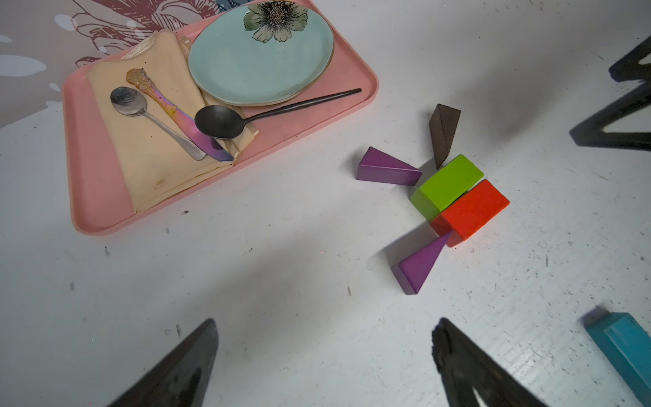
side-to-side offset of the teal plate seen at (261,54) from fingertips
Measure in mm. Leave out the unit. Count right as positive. -90
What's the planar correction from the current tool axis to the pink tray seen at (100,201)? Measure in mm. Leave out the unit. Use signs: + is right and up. [-253, -31]
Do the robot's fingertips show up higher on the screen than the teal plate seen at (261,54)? no
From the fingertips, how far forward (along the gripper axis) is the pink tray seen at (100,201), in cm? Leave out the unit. 16.7
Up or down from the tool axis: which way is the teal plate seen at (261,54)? up
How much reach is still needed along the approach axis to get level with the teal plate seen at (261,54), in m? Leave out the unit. 0.320
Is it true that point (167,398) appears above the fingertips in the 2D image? no
